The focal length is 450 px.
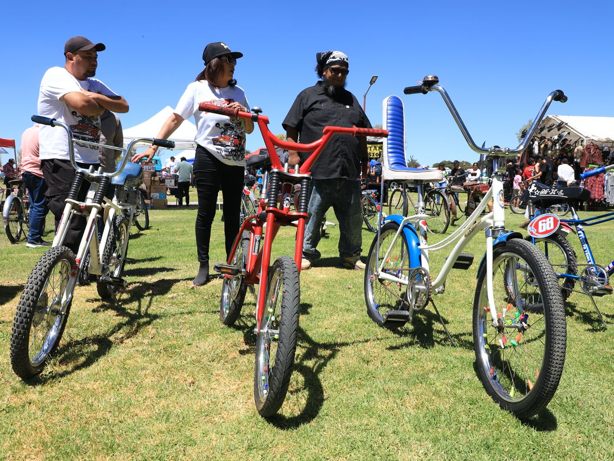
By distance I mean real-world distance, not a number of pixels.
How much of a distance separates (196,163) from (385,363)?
2.55 meters

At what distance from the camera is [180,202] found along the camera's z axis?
54.2 feet

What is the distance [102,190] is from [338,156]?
8.98 feet

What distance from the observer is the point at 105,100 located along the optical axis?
11.4ft

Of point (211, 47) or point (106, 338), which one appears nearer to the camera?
point (106, 338)

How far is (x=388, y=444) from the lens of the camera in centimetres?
202

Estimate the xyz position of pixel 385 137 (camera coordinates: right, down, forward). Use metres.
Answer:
(0.53, -0.62, 2.98)

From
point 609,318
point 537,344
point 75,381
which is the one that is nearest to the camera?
point 537,344

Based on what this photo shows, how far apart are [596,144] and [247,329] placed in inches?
705

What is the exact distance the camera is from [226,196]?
4385 millimetres

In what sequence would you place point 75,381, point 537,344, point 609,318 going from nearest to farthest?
point 537,344 < point 75,381 < point 609,318

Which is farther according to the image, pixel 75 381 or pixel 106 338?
pixel 106 338

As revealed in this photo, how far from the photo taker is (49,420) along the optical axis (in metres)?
2.14

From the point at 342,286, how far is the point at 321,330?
4.51ft

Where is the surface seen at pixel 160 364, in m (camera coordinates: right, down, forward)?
(-0.92, 0.83, 2.78)

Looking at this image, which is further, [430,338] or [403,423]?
[430,338]

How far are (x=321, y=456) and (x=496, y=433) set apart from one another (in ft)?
2.73

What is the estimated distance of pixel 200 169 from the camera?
4.22 metres

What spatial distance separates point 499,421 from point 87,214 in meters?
2.77

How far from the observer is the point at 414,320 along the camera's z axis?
11.9ft

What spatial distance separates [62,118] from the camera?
3666 millimetres

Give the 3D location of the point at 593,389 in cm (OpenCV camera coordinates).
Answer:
(161, 89, 250)

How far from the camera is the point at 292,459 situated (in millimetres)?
1901
